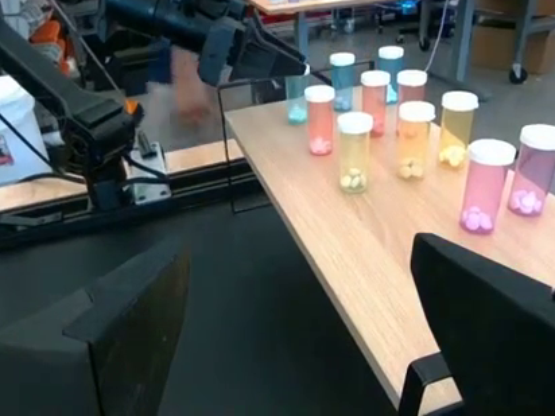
is the claw on the left of the blue bottle @ (341, 59)? Answer yes or no. yes
The direction from the blue bottle @ (341, 59) to the pink bottle @ (491, 152) in the image: down or up? down
Which side of the image would the pink bottle @ (491, 152) move toward on its way to the blue bottle @ (341, 59), the left or the right? left
If someone dragged the pink bottle @ (491, 152) to the blue bottle @ (341, 59), would that drag bring the object closer to the camera or farther from it? farther
